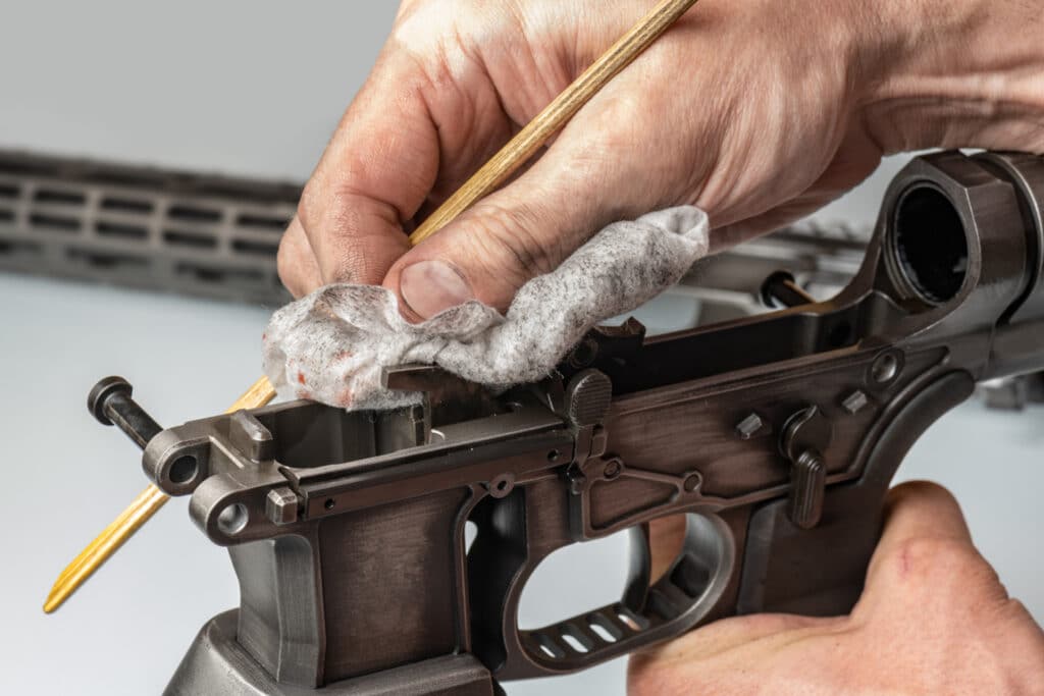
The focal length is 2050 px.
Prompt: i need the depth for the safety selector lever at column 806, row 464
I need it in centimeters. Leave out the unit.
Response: 48.5

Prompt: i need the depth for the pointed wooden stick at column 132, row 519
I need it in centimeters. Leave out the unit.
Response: 45.9

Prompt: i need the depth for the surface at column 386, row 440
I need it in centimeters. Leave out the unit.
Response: 44.9

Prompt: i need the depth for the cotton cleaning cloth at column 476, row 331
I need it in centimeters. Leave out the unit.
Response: 43.0

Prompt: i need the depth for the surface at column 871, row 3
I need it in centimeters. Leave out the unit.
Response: 51.9

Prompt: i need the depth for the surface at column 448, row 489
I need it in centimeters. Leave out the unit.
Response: 43.0

